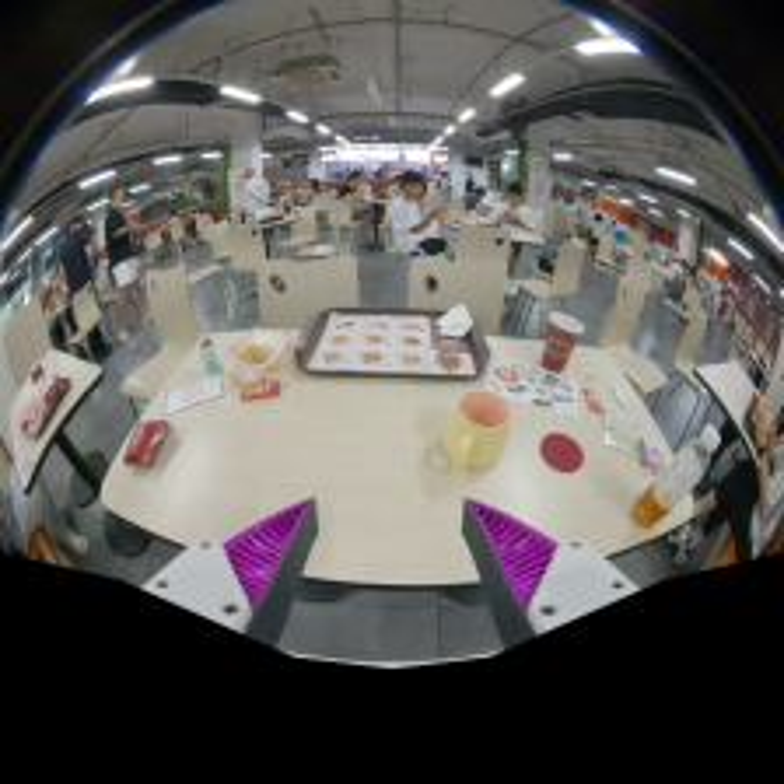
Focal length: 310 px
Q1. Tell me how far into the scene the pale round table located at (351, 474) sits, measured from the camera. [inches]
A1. roughly 18.0 inches

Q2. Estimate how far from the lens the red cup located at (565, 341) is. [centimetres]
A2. roughly 61.2 centimetres

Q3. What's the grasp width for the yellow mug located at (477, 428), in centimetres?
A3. roughly 9.5 centimetres

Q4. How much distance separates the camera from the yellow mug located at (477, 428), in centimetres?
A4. roughly 41.6 centimetres

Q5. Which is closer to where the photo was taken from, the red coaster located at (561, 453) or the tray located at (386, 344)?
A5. the red coaster

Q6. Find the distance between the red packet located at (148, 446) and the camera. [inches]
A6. roughly 16.9 inches

